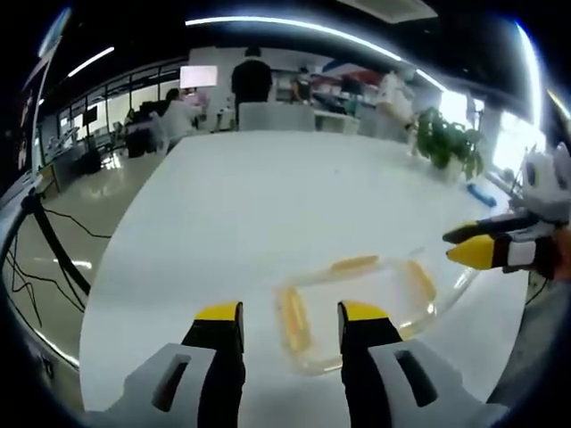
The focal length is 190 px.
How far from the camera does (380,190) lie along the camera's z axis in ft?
1.377

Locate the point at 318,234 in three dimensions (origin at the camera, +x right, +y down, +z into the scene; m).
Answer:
(0.039, 0.027, 0.273)

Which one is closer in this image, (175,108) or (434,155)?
(434,155)

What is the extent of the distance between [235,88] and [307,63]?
3.293 metres

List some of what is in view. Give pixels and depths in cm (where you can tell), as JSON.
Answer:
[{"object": "potted plant", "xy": [446, 147], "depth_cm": 52.8}, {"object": "white table", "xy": [268, 205], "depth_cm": 32.7}, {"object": "clear plastic container", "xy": [295, 323]}]

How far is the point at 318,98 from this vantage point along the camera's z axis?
14.169 ft

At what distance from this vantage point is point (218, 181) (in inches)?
15.45

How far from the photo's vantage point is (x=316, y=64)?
379.4cm

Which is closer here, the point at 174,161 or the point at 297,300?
the point at 297,300

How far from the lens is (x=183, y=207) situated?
0.304 m

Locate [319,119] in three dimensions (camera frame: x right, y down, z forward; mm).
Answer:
(548, -1814, 3262)

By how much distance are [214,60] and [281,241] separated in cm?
484.4

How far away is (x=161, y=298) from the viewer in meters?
0.159

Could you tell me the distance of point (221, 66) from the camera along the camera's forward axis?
3.138 metres

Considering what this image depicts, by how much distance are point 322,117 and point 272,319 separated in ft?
11.931

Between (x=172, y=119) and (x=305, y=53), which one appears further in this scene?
(x=305, y=53)

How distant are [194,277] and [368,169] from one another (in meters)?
0.531

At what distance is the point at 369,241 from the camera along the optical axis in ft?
0.874
